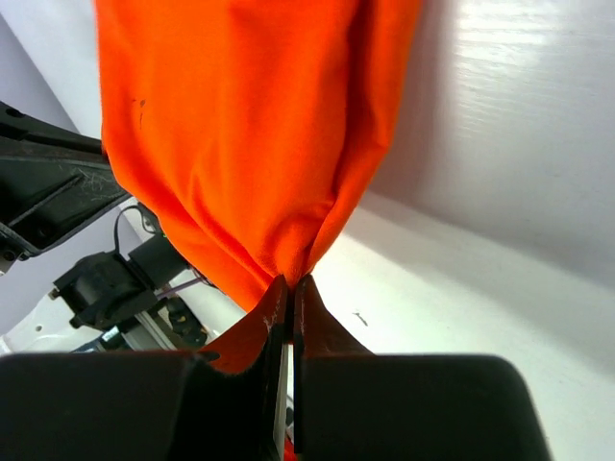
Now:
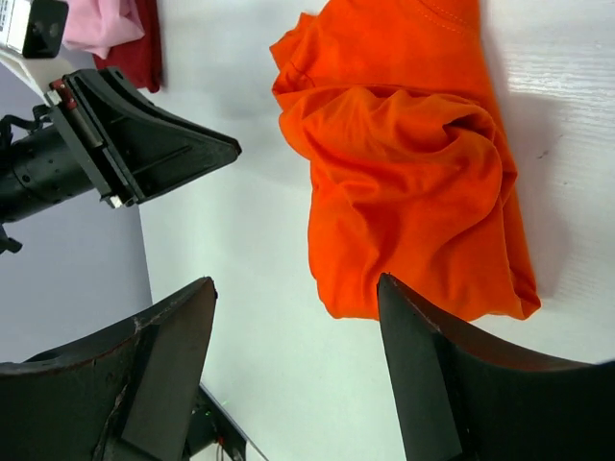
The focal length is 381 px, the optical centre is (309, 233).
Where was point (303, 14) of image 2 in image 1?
out of view
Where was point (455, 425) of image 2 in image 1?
on the gripper
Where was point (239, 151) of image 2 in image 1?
out of view
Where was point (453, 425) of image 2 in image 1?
on the gripper
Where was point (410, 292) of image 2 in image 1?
on the gripper
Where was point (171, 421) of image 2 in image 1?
on the gripper
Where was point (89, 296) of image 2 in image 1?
out of view
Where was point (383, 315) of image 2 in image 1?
on the gripper
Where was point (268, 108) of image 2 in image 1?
out of view
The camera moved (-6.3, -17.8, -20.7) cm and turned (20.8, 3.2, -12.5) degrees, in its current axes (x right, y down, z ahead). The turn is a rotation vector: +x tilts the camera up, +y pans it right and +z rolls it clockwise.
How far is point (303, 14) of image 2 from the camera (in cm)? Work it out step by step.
In image 1: out of view, so can't triangulate
Depth by eye ≈ 28.9 cm
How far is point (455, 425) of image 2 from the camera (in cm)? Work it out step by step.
In image 1: it moves with the camera, so can't triangulate
Depth by eye ≈ 7.0 cm
